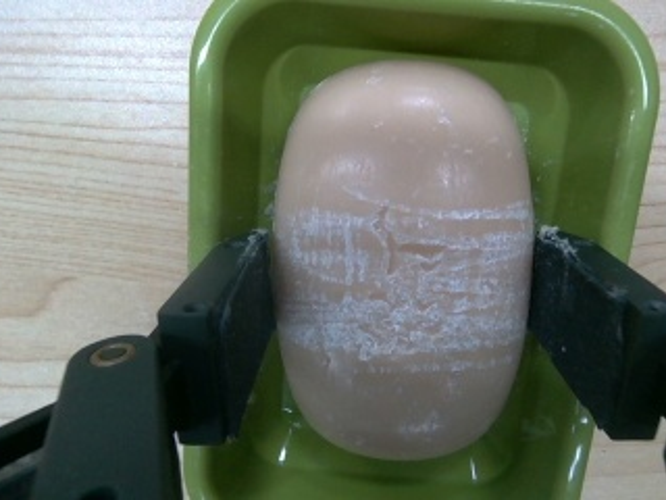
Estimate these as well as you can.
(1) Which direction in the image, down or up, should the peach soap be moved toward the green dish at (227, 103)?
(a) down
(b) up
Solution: b
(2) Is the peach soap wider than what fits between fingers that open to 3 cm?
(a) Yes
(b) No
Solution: a
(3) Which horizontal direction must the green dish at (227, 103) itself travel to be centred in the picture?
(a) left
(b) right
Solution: b
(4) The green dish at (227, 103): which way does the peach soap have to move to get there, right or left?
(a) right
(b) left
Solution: b
